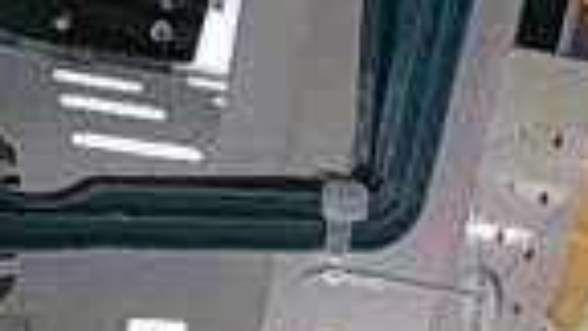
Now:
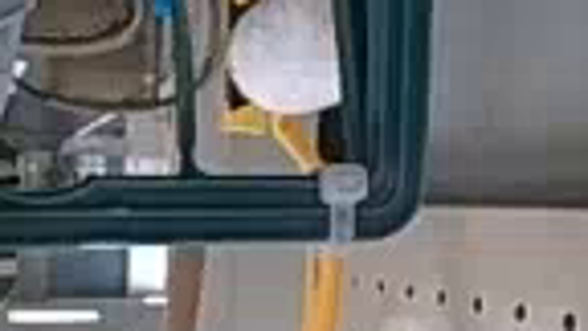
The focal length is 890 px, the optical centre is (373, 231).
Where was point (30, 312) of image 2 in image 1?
[74, 74]
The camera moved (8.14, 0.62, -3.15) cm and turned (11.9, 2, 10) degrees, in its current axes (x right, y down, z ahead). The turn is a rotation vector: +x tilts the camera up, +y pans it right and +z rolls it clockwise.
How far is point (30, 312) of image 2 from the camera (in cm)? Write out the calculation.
Same point in image 1: (74, 74)
Lens distortion: small
Corrected for the turn = (74, 74) rotated by (-11.9, -2, -10) degrees = (35, 316)
Disparity in x = 35 - 30 = 5 px, too small to triangulate
Depth by eye ≈ 364.4 cm
